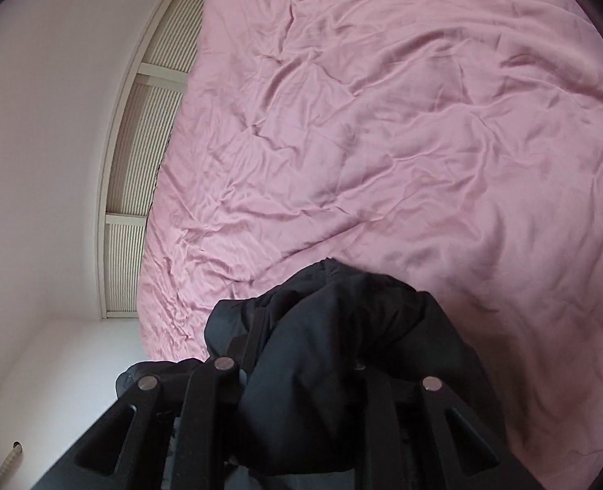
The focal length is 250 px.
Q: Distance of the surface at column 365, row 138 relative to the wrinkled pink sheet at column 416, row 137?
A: approx. 5.6 cm
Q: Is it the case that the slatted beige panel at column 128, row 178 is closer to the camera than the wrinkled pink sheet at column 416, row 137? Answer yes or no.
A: no
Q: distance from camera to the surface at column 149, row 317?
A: approx. 97.4 cm
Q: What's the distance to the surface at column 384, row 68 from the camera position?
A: approx. 20.3 cm
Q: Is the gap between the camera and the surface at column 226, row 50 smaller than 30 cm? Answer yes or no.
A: no
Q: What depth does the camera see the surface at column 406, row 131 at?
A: approx. 20.5 cm
